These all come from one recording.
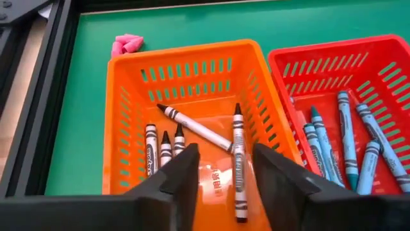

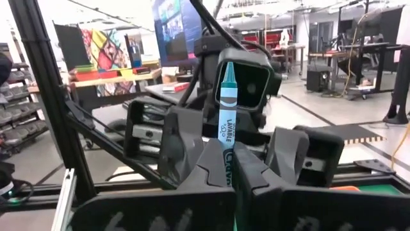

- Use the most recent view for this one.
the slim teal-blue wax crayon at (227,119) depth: 0.10 metres.
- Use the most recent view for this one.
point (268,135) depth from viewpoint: 0.19 metres.
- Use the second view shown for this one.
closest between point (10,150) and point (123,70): Point (123,70).
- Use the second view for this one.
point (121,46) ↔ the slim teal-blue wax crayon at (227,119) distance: 4.11 metres.
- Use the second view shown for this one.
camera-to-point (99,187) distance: 0.53 metres.
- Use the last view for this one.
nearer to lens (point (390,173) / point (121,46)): Point (390,173).
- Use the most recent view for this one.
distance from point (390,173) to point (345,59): 4.42 metres.
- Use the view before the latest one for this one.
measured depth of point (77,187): 0.17 metres.
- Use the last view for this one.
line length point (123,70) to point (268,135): 2.13 metres.
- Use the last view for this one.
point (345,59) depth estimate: 4.03 metres.
